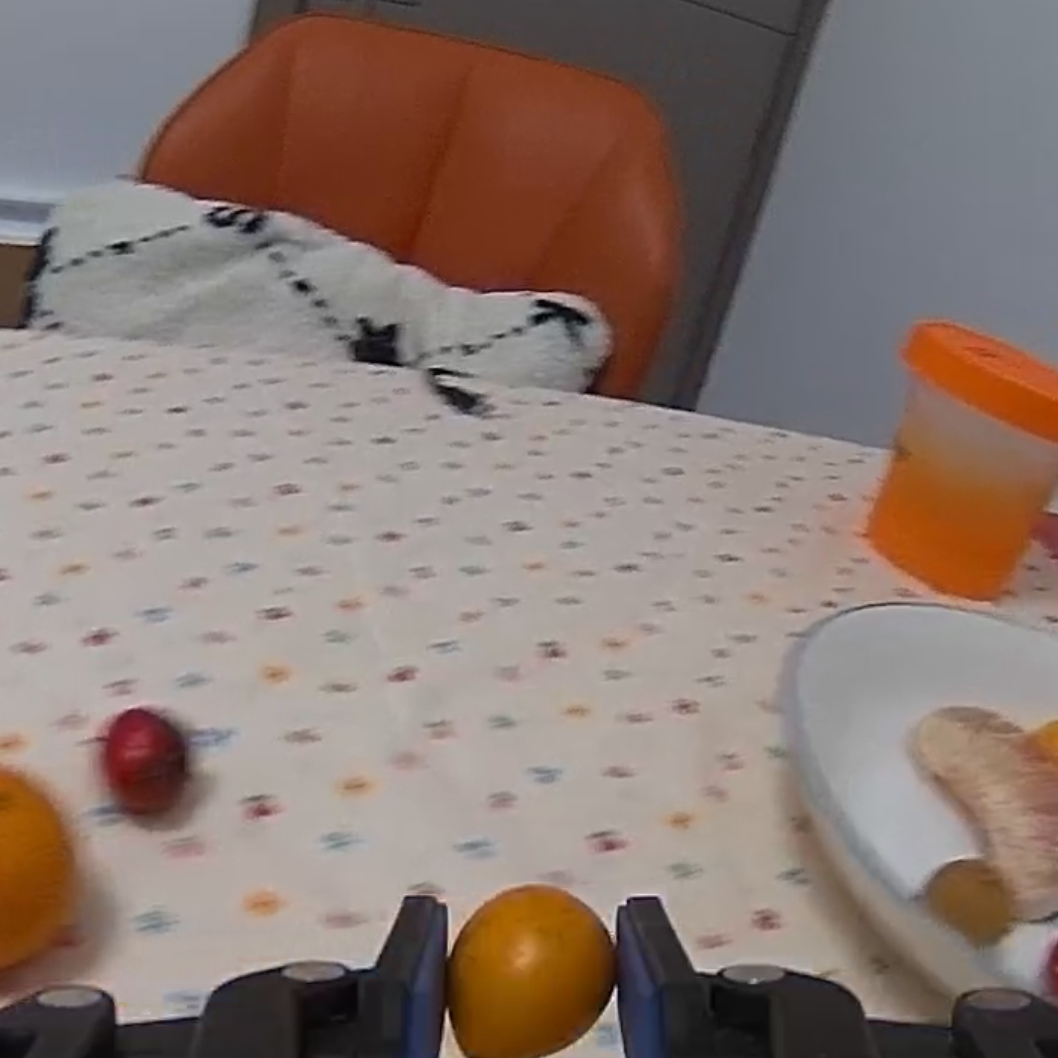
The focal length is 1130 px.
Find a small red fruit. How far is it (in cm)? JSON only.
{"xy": [143, 758], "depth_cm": 24.0}
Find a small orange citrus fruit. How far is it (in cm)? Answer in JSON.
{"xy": [531, 975], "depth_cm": 13.4}
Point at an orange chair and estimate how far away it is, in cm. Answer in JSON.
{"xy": [430, 166], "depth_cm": 92.2}
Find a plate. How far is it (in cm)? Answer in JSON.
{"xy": [867, 663], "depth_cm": 34.7}
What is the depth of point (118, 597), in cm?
31.9
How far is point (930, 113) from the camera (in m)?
1.358
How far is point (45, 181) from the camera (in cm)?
144.1
